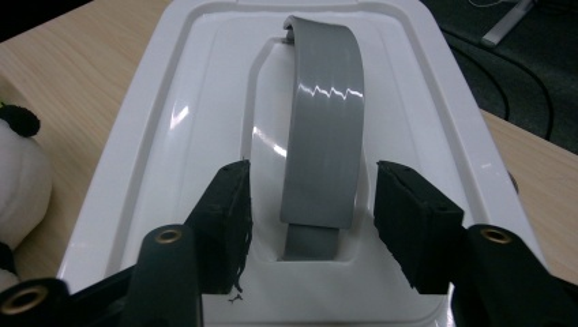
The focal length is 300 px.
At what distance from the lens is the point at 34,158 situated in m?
0.215

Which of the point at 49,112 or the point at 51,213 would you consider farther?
the point at 49,112

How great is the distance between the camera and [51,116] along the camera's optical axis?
0.310 m

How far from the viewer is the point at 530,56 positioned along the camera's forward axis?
4.322 feet

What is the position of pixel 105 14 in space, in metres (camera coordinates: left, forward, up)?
(0.254, 0.409, 0.208)

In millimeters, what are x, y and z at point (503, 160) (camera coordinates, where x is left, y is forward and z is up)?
(-208, 285, 3)

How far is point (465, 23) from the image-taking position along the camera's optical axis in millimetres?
1440

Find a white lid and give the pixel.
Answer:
[205,116]

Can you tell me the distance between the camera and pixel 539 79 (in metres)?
1.242

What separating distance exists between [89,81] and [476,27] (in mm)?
1670

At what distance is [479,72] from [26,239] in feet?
4.985

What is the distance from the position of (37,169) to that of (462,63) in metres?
1.506

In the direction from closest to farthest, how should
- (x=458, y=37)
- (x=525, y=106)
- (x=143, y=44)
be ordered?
(x=143, y=44) → (x=525, y=106) → (x=458, y=37)

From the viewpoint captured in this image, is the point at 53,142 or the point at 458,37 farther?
the point at 458,37

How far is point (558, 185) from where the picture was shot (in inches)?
10.61

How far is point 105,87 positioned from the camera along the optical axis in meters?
0.333

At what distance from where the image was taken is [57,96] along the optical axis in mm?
326

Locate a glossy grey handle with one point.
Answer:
[323, 146]

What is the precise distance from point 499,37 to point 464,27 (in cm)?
16.3
